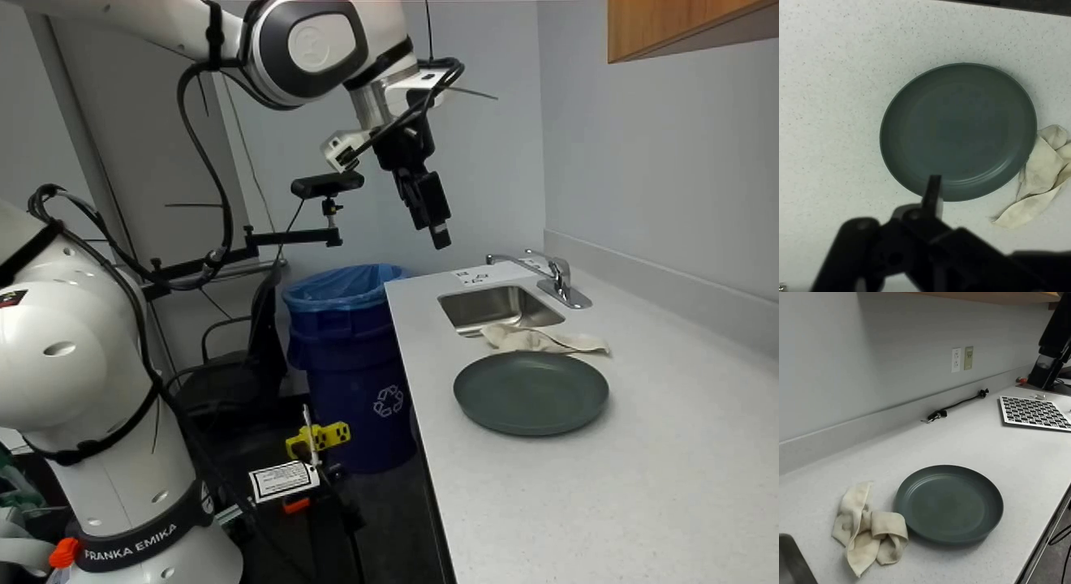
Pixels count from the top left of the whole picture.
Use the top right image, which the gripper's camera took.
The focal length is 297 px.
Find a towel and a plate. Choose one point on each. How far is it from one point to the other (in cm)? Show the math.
Towel: pixel (1039, 170), depth ≈ 51.4 cm
Plate: pixel (962, 126), depth ≈ 49.3 cm
Offset in the image plane ≈ 15.3 cm
Depth offset = 51.4 − 49.3 = 2.1 cm
Total distance = √(offset in the image plane² + depth offset²) = √(15.3² + 2.1²) = 15.4 cm
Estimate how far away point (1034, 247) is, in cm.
70.3
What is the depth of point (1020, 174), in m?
0.57
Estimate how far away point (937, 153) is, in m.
0.51
